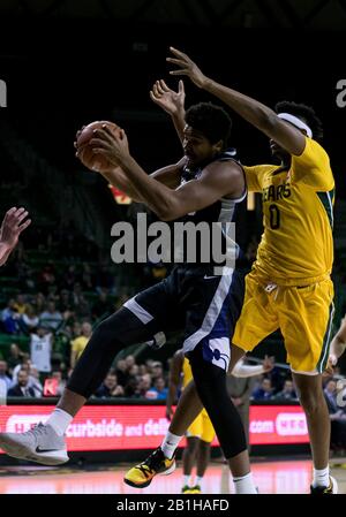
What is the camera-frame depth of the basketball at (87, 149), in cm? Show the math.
Edge pixels: (97, 121), (97, 172)
Physical size parallel to the image plane ≈ 28.8 cm
Size in pixels = 172 - 121 = 51 px
Focal length ≈ 900 px
Distance = focal length · physical size / size in pixels = 900 · 28.8 / 51 = 508.2 cm
